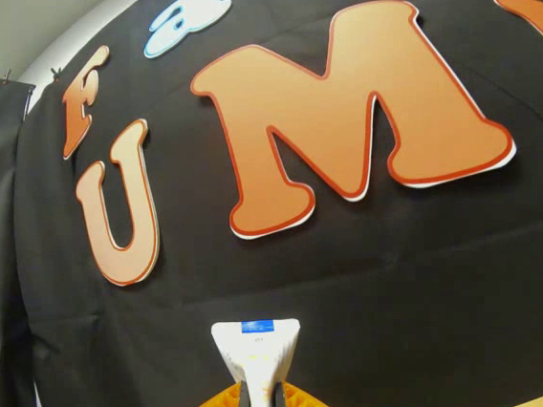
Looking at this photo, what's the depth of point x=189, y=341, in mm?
Point x=189, y=341 sits about 423 mm away.
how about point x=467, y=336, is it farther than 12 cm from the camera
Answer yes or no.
yes
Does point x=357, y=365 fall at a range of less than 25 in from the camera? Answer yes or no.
yes
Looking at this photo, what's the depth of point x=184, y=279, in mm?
Looks like 429 mm.
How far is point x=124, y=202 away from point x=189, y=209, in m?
Straight line: 0.166 m.
